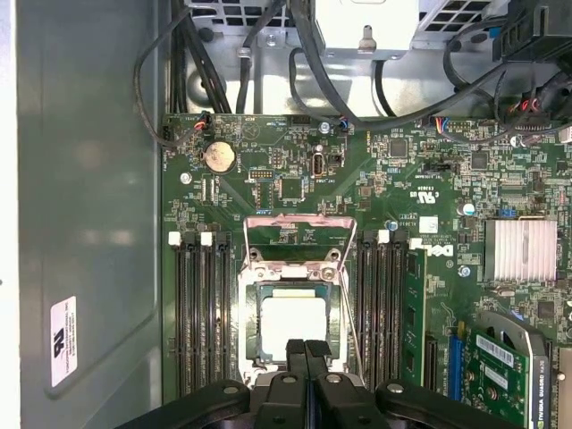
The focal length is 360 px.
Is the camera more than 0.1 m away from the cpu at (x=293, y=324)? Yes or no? yes
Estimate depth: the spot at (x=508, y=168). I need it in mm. 251 mm
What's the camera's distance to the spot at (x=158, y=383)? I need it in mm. 246 mm
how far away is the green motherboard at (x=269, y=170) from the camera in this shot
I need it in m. 0.246 m
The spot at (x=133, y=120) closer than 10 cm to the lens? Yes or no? no
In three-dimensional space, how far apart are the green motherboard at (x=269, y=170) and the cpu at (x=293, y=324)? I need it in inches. 4.2 in
